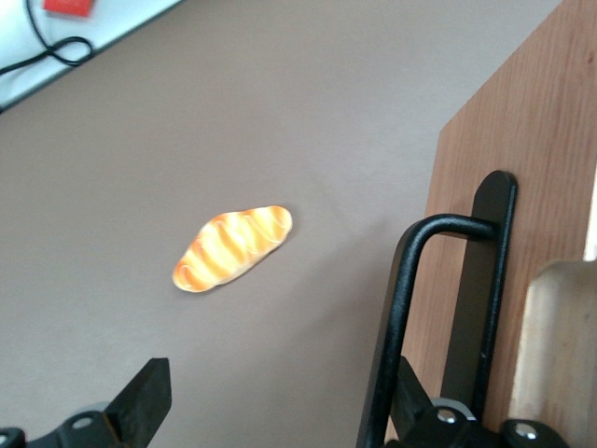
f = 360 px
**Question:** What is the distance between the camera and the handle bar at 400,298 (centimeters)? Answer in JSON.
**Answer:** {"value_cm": 13.2}

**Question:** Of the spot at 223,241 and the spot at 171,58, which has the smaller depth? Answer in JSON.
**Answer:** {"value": "spot at 223,241"}

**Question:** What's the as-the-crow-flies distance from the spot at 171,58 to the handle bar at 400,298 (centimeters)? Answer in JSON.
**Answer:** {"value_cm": 41.4}

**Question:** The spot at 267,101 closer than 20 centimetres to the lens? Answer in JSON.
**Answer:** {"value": false}

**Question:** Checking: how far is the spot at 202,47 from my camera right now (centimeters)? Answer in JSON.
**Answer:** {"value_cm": 42.3}

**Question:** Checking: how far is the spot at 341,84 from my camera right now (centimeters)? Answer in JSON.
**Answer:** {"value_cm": 41.3}

